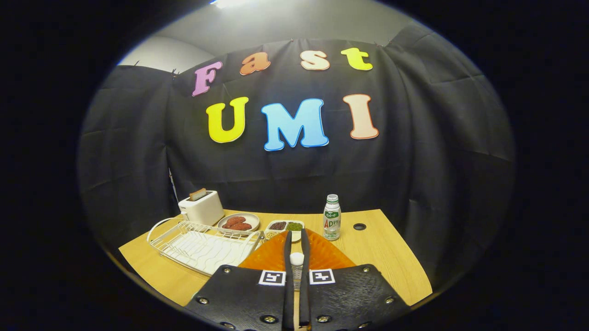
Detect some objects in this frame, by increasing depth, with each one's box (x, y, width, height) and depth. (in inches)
1. white dish rack: [147, 218, 118, 58], 15.7 in
2. white green bottle: [323, 194, 18, 47], 18.2 in
3. white toaster: [178, 190, 47, 36], 22.8 in
4. reddish brown food: [222, 216, 24, 12], 24.2 in
5. white plate: [217, 213, 43, 19], 25.9 in
6. pink letter I: [343, 94, 36, 45], 28.8 in
7. blue letter M: [261, 99, 68, 52], 29.5 in
8. yellow letter U: [206, 97, 42, 46], 31.1 in

